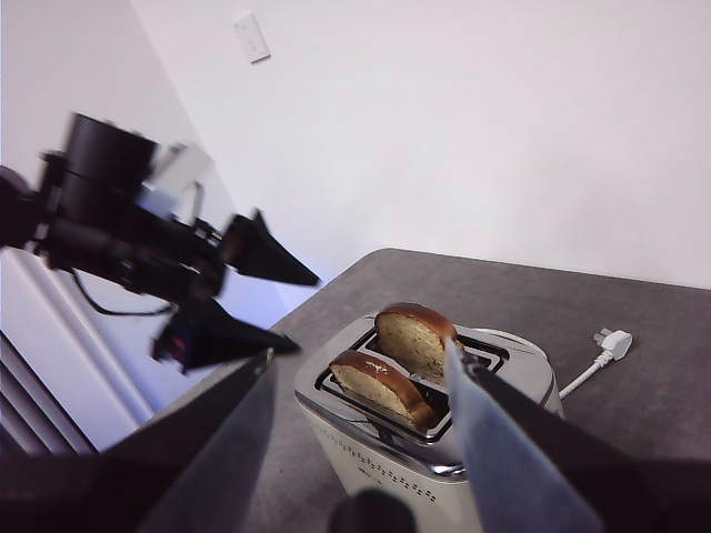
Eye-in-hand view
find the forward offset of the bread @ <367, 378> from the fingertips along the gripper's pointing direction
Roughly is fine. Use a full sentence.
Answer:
The remaining forward travel before the fingers are even with the bread @ <367, 378> is 0.25m.
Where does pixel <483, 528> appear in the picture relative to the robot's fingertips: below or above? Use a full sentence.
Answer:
In the picture, pixel <483, 528> is below the robot's fingertips.
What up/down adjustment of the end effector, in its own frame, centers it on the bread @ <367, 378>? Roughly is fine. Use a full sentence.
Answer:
The up/down move of the end effector in its own frame that lines it up with the bread @ <367, 378> is 0.17m down.
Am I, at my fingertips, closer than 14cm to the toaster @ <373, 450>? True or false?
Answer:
false
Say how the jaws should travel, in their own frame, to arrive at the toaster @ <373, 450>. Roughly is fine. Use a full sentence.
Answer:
The hand-frame displacement from the fingertips to the toaster @ <373, 450> is 0.01m to the right, 0.22m down and 0.23m forward.
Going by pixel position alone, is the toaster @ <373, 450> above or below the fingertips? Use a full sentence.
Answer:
In the picture, the toaster @ <373, 450> is below the fingertips.
